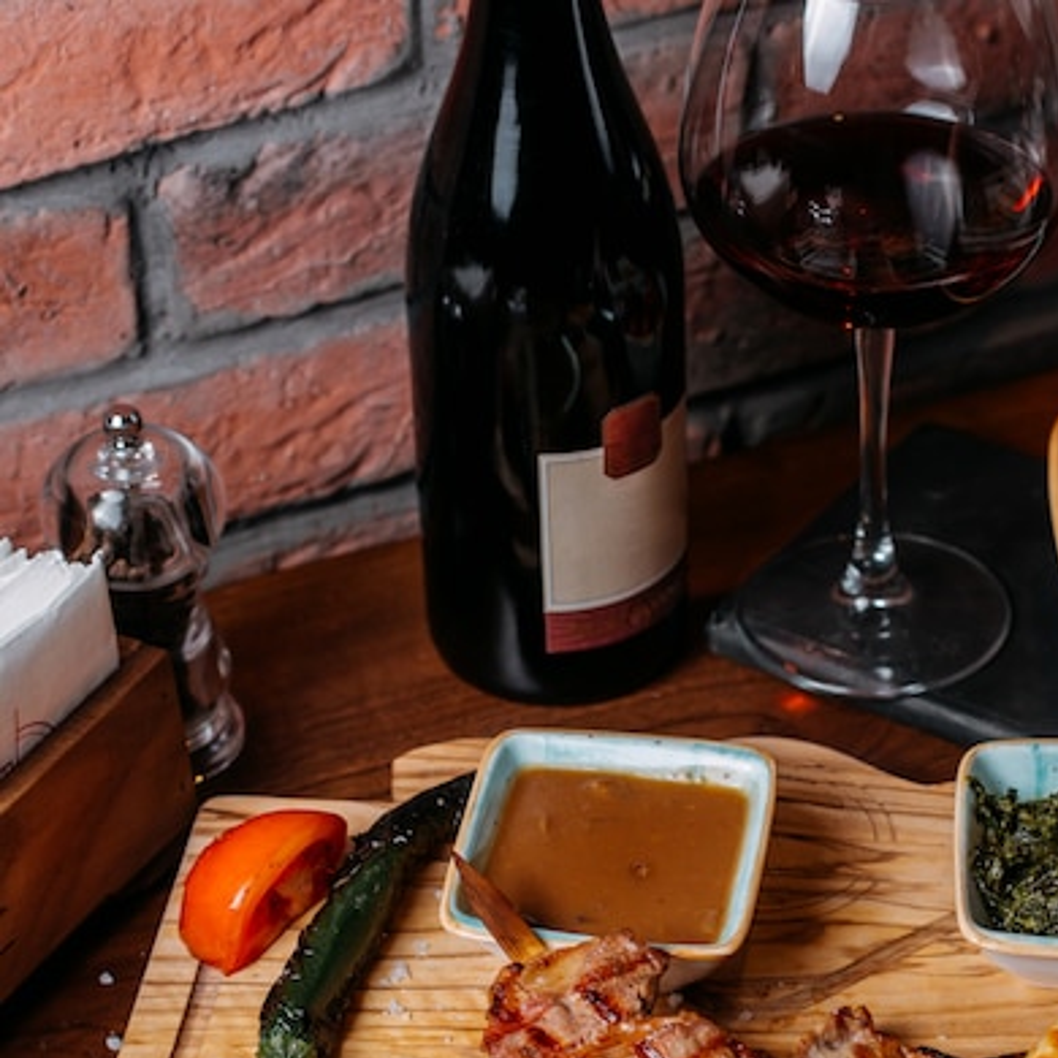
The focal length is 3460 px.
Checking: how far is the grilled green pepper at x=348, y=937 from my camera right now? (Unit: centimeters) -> 101.9
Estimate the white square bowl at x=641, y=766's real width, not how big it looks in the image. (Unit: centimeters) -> 9.2
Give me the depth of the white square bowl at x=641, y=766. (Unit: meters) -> 1.055
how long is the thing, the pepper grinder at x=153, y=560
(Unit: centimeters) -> 11.4
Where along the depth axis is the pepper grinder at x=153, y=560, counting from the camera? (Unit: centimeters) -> 107.0
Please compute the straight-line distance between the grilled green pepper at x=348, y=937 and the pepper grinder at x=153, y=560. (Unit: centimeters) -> 14.2
